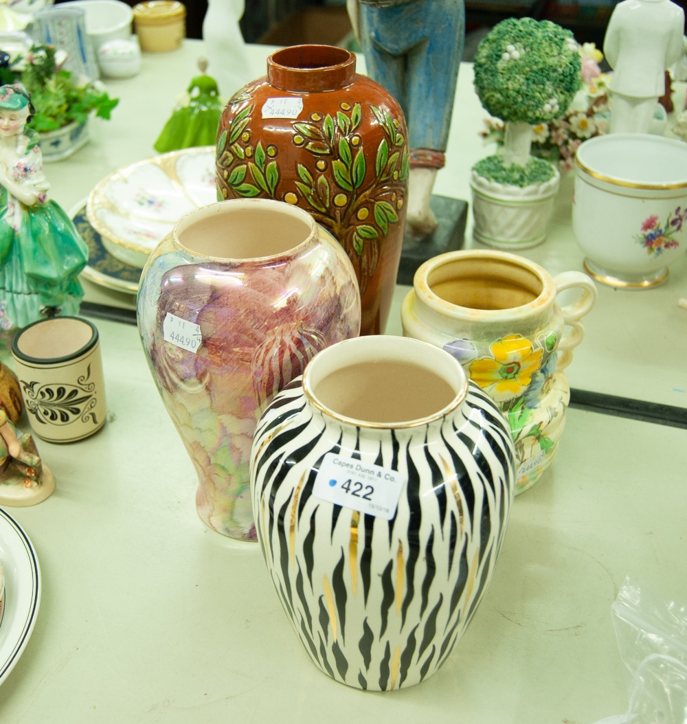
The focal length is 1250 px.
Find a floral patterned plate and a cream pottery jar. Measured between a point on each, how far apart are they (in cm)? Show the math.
Floral patterned plate: pixel (150, 201), depth ~ 123.5 cm
Cream pottery jar: pixel (505, 338), depth ~ 85.3 cm
Offset in the image plane ~ 33.3 cm
Depth offset = 123.5 - 85.3 = 38.2 cm
Total distance = sqrt(offset in the image plane**2 + depth offset**2) = sqrt(33.3**2 + 38.2**2) = 50.7 cm
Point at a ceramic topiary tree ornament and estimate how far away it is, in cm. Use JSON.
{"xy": [521, 102], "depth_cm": 112.9}
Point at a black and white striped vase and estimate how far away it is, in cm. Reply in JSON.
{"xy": [380, 507], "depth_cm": 70.8}
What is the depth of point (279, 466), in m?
0.733
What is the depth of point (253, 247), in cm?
88.4
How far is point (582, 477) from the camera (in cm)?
96.4
